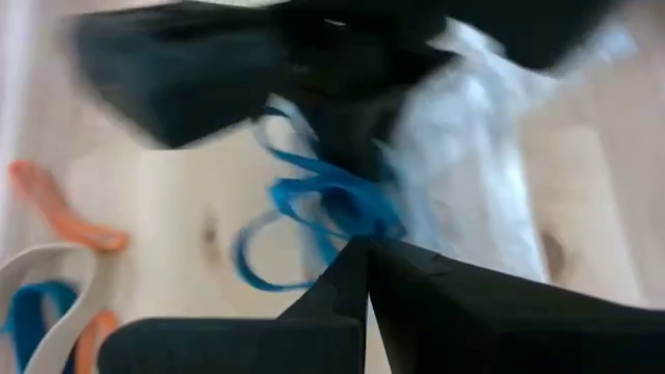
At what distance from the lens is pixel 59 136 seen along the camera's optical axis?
200mm

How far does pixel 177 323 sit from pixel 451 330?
0.124 ft

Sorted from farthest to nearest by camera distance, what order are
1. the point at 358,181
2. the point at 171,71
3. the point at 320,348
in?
the point at 358,181 > the point at 171,71 > the point at 320,348

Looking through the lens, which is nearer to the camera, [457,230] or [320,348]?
[320,348]

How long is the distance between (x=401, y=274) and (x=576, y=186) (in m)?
0.165

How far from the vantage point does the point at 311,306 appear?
2.38 inches

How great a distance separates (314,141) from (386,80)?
0.052 meters

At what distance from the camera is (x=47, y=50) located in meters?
0.210

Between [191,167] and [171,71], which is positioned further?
[191,167]

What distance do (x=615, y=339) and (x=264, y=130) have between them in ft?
0.603

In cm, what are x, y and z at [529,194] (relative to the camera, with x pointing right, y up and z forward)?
(10.8, -0.3, 18.6)

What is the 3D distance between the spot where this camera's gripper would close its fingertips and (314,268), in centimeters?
8.0

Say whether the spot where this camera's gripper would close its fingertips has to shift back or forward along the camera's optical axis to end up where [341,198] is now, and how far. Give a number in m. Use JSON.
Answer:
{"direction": "forward", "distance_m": 0.069}

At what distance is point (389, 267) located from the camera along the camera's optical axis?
80 mm

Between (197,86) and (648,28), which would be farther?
(648,28)

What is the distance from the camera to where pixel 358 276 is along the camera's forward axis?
2.90 inches

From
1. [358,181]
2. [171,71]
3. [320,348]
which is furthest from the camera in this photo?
[358,181]

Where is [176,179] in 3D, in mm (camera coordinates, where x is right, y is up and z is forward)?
(-92, 5, 193)

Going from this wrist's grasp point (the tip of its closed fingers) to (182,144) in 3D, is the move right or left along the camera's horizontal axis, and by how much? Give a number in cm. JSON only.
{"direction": "left", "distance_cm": 4.1}

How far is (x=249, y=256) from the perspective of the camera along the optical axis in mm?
185

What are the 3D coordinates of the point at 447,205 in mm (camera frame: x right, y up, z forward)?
(62, -9, 186)

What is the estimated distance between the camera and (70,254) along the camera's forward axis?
0.613ft

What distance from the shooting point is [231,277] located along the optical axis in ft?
0.600

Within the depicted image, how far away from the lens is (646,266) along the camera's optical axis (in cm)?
17.8

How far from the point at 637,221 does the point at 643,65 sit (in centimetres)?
9.4

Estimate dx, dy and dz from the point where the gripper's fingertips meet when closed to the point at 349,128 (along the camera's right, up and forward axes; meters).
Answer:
(-0.005, 0.043, 0.027)

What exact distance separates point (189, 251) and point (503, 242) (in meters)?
0.172
